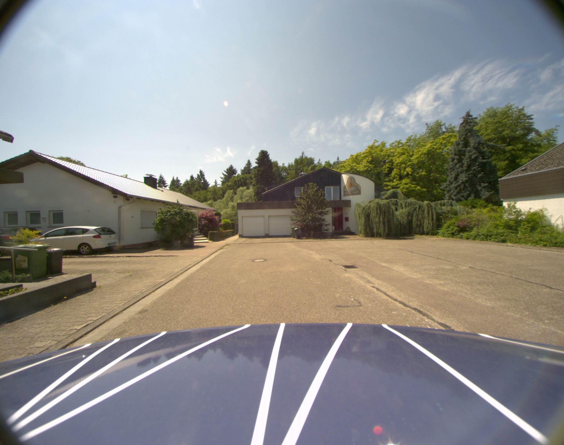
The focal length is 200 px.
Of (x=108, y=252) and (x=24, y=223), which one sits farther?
(x=24, y=223)

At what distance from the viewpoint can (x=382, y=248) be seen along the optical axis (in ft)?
37.6

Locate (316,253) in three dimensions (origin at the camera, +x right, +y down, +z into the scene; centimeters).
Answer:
(180, 156, 1067)

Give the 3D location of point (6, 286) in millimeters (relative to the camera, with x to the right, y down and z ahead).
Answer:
(-6567, 1473, 4704)

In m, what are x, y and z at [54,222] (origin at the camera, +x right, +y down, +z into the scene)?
(-15.32, -0.14, 13.24)

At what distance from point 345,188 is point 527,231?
42.8 feet

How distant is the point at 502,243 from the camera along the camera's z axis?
11.1 m

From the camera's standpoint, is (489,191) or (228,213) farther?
(228,213)

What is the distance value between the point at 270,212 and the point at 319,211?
4992 mm

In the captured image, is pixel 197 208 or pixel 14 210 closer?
pixel 14 210

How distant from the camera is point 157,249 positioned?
13260 mm

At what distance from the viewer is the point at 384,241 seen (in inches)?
579

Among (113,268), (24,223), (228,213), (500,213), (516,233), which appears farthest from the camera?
(228,213)

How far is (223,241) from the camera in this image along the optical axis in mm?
19885

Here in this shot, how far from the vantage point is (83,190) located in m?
13.0

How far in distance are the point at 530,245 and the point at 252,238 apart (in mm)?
18714

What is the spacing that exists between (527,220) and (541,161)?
243 inches

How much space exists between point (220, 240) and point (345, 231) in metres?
13.0

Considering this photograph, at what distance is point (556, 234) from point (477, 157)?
23980 millimetres

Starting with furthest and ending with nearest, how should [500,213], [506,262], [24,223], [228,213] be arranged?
[228,213] → [24,223] → [500,213] → [506,262]

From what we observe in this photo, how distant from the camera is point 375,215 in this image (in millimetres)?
16177

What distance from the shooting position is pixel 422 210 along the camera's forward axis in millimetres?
17467

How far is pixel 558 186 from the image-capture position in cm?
1124
